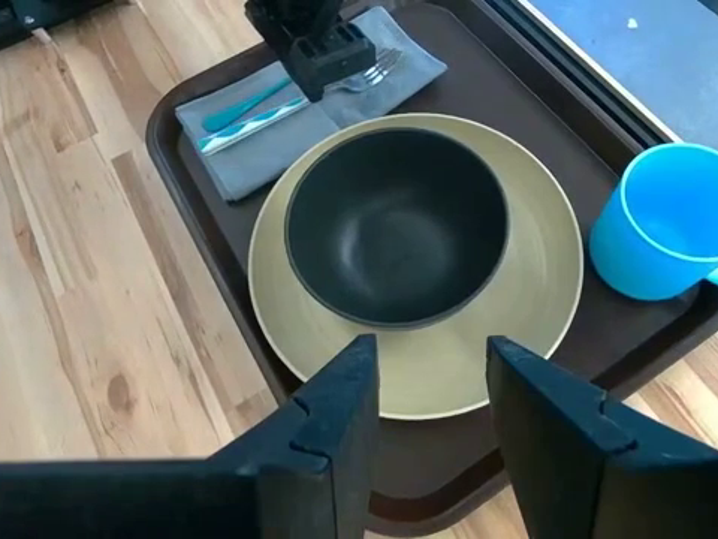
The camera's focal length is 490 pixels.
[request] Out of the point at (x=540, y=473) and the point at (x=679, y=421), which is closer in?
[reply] point at (x=540, y=473)
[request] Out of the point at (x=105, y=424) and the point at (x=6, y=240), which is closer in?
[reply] point at (x=105, y=424)
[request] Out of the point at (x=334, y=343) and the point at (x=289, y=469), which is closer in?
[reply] point at (x=289, y=469)
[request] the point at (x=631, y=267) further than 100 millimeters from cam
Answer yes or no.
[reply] yes
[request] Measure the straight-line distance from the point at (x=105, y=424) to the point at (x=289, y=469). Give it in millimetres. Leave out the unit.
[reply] 400
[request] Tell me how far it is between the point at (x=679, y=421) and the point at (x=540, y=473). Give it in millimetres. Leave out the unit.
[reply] 324
